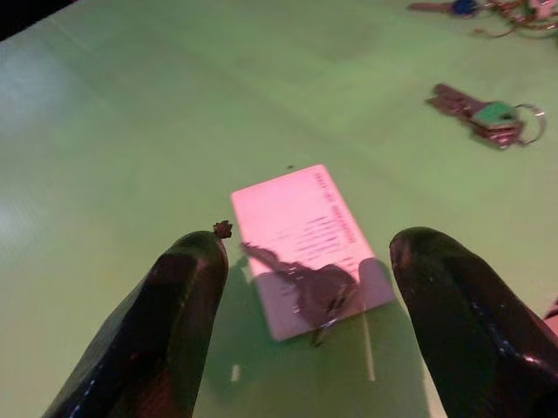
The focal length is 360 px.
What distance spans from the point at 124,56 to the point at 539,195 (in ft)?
0.995

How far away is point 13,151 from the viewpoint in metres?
0.245

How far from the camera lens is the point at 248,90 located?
23.6cm

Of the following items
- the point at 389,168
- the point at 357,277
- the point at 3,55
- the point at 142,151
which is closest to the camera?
the point at 357,277

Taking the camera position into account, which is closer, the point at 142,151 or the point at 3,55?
the point at 142,151

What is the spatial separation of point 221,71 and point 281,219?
141mm

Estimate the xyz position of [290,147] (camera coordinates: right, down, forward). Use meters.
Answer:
(0.005, -0.037, 0.200)

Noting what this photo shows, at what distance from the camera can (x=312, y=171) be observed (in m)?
0.185

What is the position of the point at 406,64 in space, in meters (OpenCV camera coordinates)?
(0.080, -0.096, 0.225)

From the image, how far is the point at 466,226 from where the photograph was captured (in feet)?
0.512

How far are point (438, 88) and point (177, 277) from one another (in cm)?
19.6

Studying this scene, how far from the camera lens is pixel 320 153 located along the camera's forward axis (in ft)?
0.635

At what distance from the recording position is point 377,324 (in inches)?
5.39

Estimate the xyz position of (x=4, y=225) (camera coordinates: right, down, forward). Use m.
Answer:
(-0.163, 0.007, 0.207)

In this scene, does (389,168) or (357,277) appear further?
(389,168)

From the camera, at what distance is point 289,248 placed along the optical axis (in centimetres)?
15.8

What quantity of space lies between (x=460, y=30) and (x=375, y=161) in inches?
5.09

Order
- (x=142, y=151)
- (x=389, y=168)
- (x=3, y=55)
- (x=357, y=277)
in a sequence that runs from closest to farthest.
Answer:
(x=357, y=277)
(x=389, y=168)
(x=142, y=151)
(x=3, y=55)

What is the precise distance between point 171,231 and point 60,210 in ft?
0.253

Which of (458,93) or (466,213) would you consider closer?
(466,213)

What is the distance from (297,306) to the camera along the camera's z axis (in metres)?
0.142

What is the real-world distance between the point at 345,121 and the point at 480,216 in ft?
0.292

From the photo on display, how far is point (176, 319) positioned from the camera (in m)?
0.063
